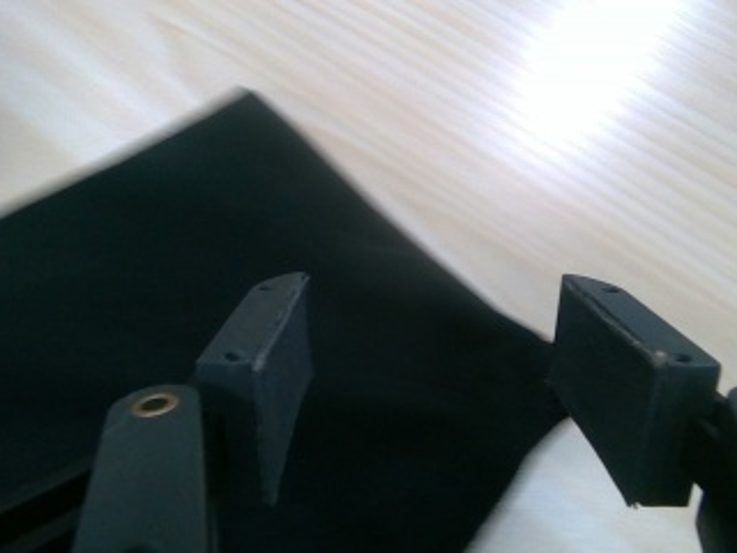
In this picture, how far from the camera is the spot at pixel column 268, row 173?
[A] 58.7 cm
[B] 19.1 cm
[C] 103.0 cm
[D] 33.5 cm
[B] 19.1 cm
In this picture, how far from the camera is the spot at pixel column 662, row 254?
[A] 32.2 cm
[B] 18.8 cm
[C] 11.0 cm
[B] 18.8 cm
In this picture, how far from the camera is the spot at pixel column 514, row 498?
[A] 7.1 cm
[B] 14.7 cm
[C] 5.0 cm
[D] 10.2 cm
[B] 14.7 cm
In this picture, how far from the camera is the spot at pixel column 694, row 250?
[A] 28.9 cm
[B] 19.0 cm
[B] 19.0 cm
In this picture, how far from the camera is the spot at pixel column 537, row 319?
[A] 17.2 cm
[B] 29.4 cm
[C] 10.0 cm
[A] 17.2 cm
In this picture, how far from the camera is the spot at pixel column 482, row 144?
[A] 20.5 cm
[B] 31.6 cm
[A] 20.5 cm
